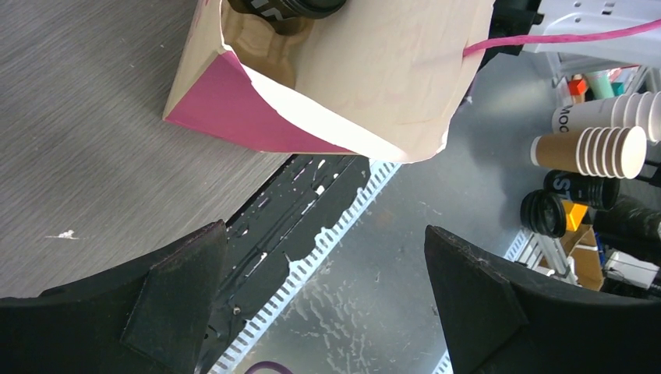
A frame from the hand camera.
nearer of the point at (599, 299) and the point at (634, 217)	The point at (599, 299).
the point at (555, 270) depth from viewpoint	76.4 centimetres.
camera-to-point at (151, 149) distance	33.2 centimetres.
the point at (107, 321) camera distance	7.0 centimetres.
viewer distance to the point at (177, 305)	10.1 centimetres.
the point at (207, 171) range from camera	36.2 centimetres.
